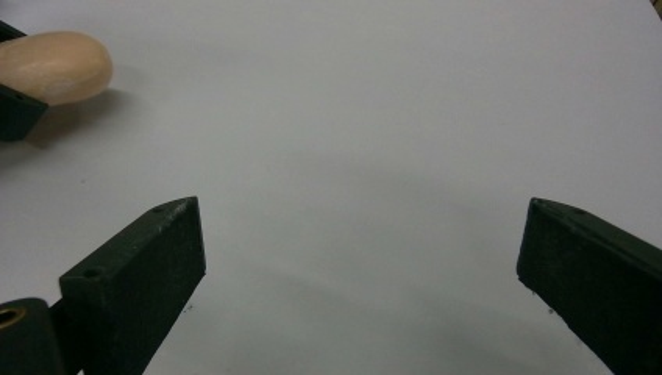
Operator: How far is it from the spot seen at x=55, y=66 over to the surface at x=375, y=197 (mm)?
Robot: roughly 168 mm
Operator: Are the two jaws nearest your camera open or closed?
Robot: They are open, with a wide gap between them.
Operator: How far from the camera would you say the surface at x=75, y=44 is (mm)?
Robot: roughly 176 mm
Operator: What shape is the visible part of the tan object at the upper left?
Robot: A smooth, rounded oval
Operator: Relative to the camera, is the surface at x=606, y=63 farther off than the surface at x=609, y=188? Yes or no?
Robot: yes
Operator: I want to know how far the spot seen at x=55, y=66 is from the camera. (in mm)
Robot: roughly 165 mm
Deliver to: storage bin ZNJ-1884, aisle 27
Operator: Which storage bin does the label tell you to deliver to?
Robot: ZNJ-1884
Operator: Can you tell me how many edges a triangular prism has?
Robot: Nine edges
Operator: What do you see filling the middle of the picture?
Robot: It is a plain, pale, empty surface with faint shadows on it.
